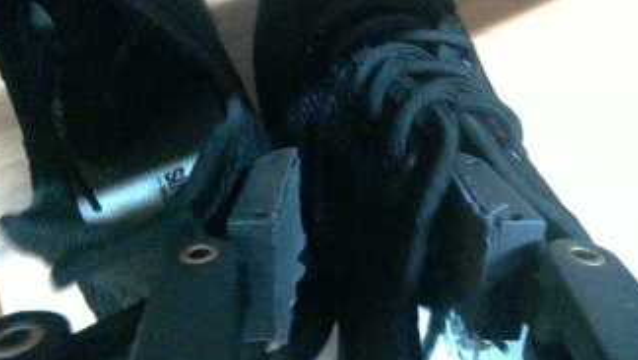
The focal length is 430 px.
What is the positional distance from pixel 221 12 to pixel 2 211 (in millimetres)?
155

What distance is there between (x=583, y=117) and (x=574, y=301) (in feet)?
0.685

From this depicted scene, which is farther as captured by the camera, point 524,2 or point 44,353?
point 524,2

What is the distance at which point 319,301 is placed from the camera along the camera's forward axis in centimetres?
14.0

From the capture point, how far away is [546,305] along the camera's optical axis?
6.9cm

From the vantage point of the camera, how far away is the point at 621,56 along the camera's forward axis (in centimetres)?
24.6

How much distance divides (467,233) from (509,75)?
19.2 cm

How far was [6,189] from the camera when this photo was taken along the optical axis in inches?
8.17

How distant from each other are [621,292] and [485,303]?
0.023 metres

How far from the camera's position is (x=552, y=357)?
68 millimetres

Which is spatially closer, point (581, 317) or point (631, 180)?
point (581, 317)

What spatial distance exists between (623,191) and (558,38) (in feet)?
0.327

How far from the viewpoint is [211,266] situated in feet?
0.226

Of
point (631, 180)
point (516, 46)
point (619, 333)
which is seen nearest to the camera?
point (619, 333)

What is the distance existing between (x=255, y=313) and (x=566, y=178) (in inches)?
7.74

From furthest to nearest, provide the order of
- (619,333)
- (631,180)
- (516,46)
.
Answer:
(516,46), (631,180), (619,333)

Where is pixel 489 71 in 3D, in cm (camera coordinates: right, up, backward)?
(9.8, 6.2, -24.2)

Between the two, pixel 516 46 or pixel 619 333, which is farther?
pixel 516 46

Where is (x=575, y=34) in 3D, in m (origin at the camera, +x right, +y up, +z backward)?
(0.156, 0.088, -0.253)

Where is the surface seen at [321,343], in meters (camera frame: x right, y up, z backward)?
(0.001, -0.058, -0.153)

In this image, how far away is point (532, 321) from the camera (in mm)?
74

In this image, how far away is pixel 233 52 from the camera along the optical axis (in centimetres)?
24.3

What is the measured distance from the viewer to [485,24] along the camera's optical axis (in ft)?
0.838
